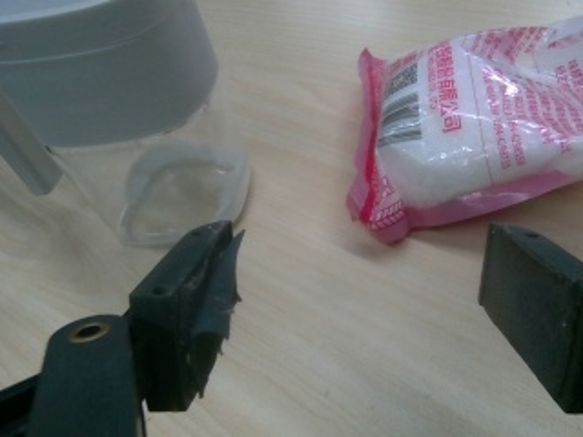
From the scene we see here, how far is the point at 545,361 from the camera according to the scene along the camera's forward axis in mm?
74

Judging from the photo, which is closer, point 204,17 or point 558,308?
point 558,308

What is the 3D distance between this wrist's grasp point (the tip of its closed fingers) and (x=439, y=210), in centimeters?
7.8

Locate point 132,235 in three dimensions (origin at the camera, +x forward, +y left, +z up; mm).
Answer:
(225, 87, -10)

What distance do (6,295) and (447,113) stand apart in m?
0.24

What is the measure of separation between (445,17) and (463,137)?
0.23 meters

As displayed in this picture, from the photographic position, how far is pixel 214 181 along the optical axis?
0.790 ft

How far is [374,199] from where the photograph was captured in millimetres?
176

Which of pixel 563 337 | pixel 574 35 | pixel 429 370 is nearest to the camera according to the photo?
pixel 563 337

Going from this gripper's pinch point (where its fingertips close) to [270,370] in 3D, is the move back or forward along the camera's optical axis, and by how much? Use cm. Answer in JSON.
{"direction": "forward", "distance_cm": 4.9}

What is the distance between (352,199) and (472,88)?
7.3cm

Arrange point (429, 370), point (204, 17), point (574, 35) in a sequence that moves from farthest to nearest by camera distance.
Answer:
point (204, 17) → point (574, 35) → point (429, 370)

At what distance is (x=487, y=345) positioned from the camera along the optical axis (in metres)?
0.15

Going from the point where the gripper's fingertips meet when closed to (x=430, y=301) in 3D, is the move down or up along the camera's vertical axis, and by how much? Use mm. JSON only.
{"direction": "down", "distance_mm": 27}

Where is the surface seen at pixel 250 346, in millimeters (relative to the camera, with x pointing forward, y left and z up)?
(168, 17, -54)

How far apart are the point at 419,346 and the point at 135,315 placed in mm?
121

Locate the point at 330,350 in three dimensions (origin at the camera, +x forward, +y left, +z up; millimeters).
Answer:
(160, -16, -54)

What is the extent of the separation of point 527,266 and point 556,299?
10 mm

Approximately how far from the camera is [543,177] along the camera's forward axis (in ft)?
0.49

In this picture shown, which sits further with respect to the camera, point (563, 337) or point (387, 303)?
point (387, 303)

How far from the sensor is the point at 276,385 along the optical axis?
155 millimetres

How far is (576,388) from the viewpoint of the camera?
0.07 meters

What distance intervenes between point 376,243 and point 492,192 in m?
0.06

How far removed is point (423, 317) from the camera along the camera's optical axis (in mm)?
160

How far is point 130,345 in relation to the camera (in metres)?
0.06

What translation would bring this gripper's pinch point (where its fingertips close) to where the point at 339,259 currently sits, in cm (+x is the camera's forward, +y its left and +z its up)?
(7.7, -0.6, -1.1)

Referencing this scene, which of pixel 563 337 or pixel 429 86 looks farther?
pixel 429 86
